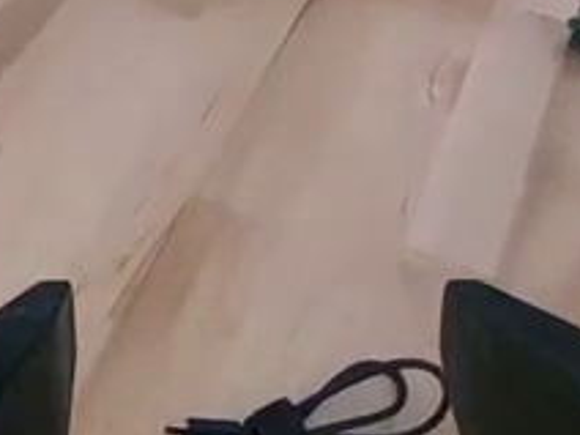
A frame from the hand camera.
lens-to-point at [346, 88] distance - 0.449 metres.
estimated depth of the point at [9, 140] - 0.393 metres.
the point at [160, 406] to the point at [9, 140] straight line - 0.145 metres.
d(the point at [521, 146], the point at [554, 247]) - 0.059 metres.
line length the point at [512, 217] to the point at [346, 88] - 0.102 metres.
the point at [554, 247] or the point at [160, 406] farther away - The point at [554, 247].
